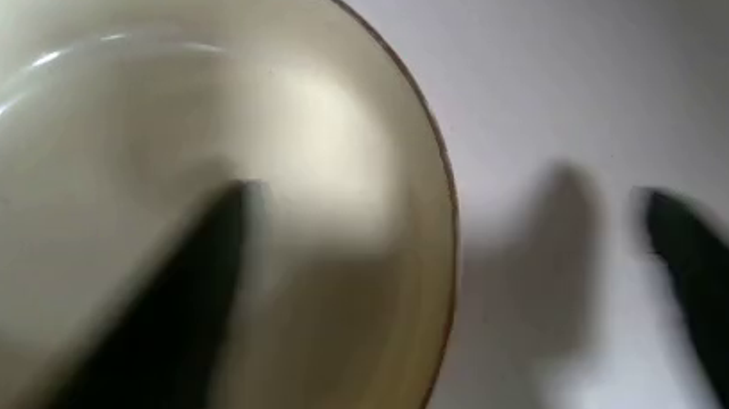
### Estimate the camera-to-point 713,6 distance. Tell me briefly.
The distance between the lens and point 713,6 is 5.6 inches.

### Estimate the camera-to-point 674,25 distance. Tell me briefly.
The distance between the lens and point 674,25 is 5.6 inches.

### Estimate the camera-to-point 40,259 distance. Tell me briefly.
The distance between the lens and point 40,259 is 6.0 inches.

